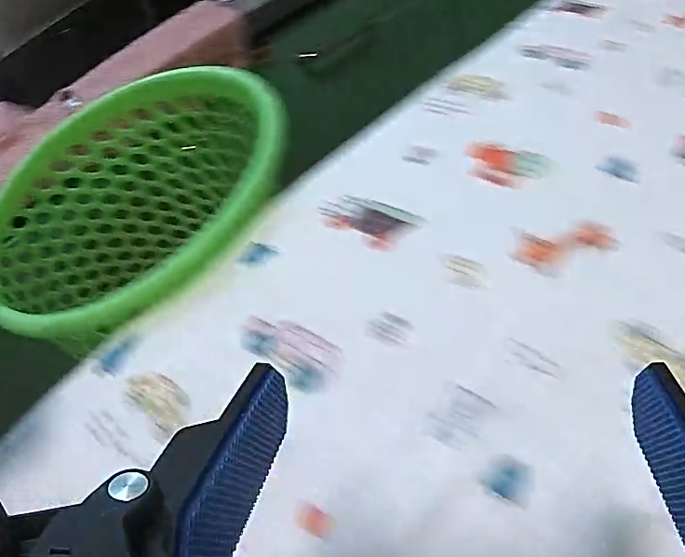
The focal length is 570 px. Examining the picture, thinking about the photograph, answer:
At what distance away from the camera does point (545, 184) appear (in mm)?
300

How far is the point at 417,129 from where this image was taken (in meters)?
0.358

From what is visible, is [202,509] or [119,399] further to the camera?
[119,399]

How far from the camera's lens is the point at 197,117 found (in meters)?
0.488

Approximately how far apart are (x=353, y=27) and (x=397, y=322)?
56.8 cm

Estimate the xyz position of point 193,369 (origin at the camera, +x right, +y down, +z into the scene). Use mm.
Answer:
(-77, 46, 283)

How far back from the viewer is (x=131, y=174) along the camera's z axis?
0.524 metres

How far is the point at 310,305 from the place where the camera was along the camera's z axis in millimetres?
290

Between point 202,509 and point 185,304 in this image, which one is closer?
point 202,509

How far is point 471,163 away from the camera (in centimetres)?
32.6

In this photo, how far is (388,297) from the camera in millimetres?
281

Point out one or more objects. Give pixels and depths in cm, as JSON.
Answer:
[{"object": "desk", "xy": [550, 241], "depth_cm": 27.6}]

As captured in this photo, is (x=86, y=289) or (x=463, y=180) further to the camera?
(x=86, y=289)

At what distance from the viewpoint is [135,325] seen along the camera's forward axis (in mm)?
312

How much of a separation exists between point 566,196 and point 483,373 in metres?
0.115

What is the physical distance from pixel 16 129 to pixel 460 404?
0.550 meters

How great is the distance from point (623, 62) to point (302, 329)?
29.4 cm

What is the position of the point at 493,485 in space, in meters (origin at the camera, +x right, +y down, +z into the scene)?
(0.056, 0.082, 0.209)
